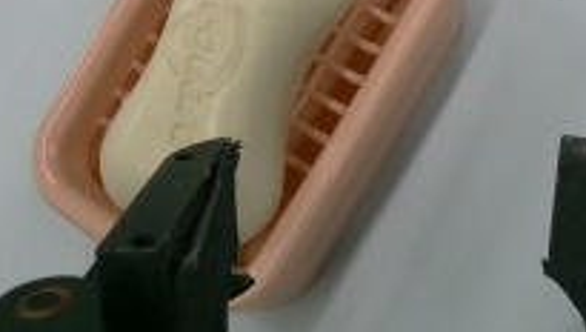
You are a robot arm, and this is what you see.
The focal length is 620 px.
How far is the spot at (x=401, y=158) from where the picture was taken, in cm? Roughly 18.2 cm
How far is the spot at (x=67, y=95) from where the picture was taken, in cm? Roughly 18.1 cm
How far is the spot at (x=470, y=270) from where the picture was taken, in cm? Roughly 17.3 cm
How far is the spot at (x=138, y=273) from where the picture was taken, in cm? Roughly 7.2 cm
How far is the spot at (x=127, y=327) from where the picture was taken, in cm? Roughly 7.4 cm
